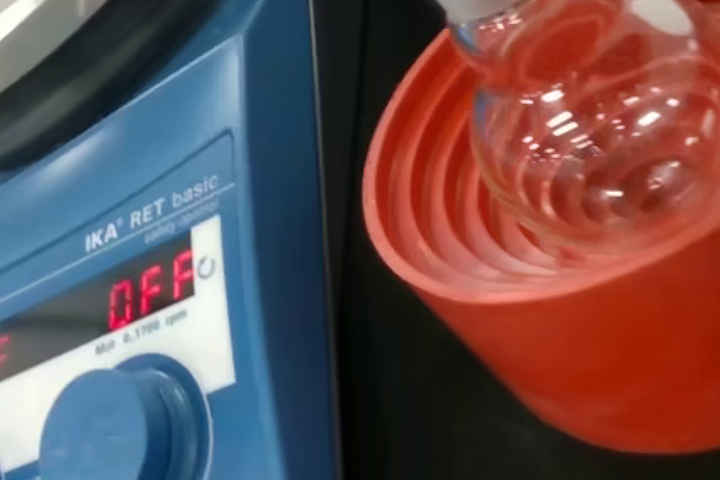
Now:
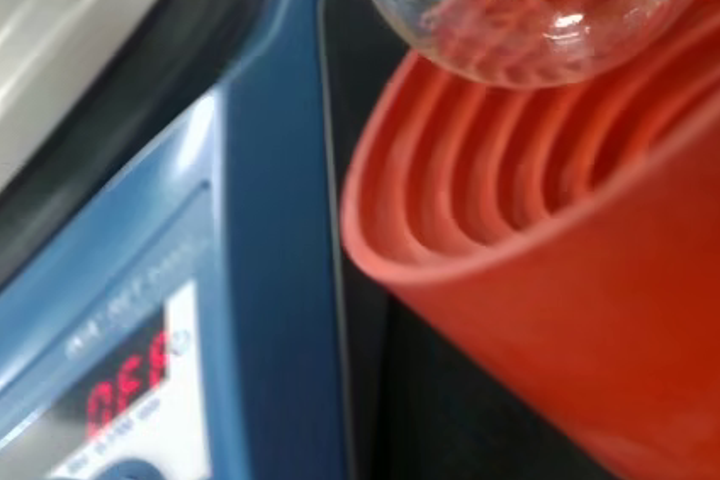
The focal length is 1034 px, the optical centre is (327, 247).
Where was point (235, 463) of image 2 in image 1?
[260, 379]
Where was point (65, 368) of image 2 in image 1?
[84, 260]
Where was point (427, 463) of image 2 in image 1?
[379, 372]
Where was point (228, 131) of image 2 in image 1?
[246, 86]
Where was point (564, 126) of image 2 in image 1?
hidden
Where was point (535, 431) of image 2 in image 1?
[471, 365]
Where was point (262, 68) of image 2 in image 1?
[267, 15]
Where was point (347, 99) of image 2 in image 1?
[327, 39]
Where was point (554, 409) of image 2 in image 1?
[507, 375]
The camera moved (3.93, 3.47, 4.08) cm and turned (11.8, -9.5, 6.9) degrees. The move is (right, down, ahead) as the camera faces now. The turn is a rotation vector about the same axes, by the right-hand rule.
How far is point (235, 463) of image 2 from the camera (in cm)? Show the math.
Match in image 1: (260, 379)
Lens distortion: small
Corrected for the turn = (260, 379) rotated by (-11.8, 9.5, -6.9) degrees = (464, 603)
Disparity in x = 464 - 235 = 229 px
Pixels from centre = 464 - 327 = 137 px
Depth = (focal length * move right - pixels from centre * move ahead) / disparity = (1034 * 3.93 - 137 * 4.08) / 229 = (4063.62 - 558.96) / 229 = 3504.66 / 229 = 15.3 cm
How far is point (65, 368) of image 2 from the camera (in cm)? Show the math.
Match in image 1: (84, 260)
Lens distortion: small
Corrected for the turn = (84, 260) rotated by (-11.8, 9.5, -6.9) degrees = (272, 493)
Disparity in x = 272 - 65 = 207 px
Pixels from centre = 272 - 327 = -55 px
Depth = (focal length * move right - pixels from centre * move ahead) / disparity = (1034 * 3.93 - (-55) * 4.08) / 207 = (4063.62 - (-224.4)) / 207 = 4288.02 / 207 = 20.7 cm
